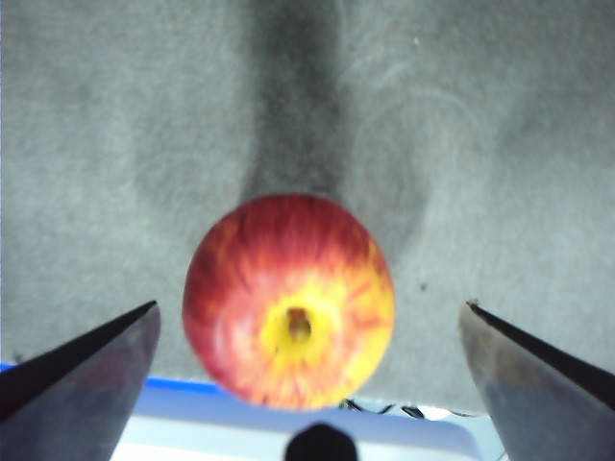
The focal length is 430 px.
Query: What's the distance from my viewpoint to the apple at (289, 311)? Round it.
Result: 14 cm
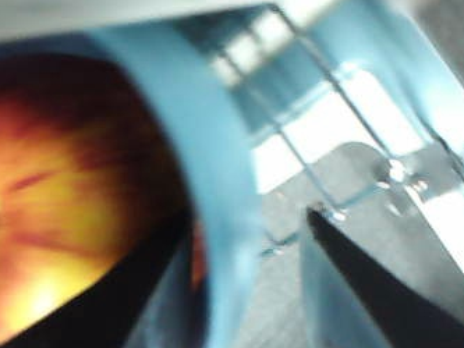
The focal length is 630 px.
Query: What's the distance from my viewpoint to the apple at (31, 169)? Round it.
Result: 12 cm
